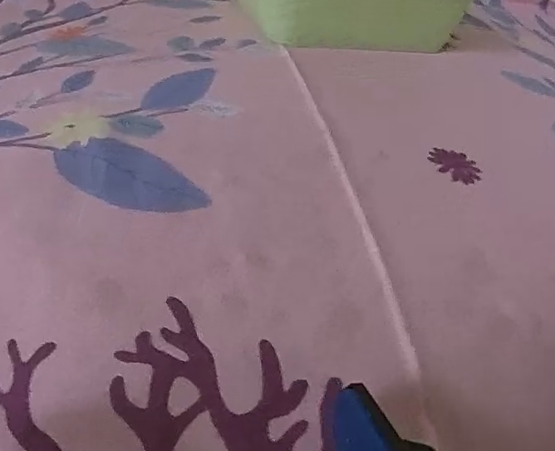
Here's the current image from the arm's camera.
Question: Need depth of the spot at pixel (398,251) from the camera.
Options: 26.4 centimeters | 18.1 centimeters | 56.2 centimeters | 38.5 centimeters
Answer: 18.1 centimeters

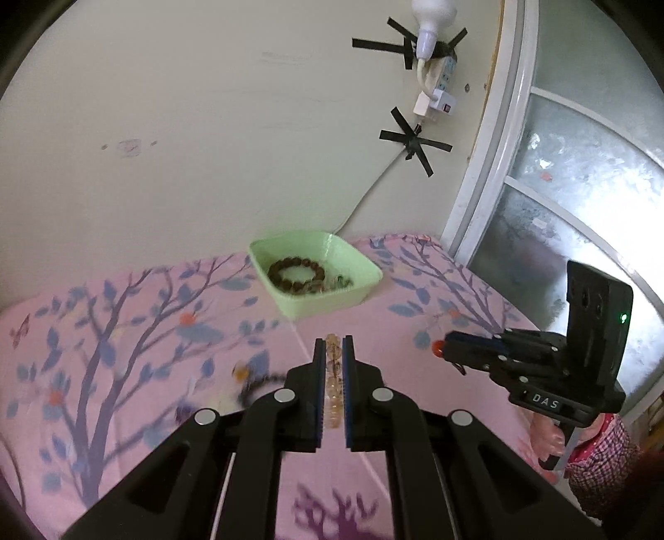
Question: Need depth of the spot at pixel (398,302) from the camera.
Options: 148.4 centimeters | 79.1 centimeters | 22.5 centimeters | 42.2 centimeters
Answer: 42.2 centimeters

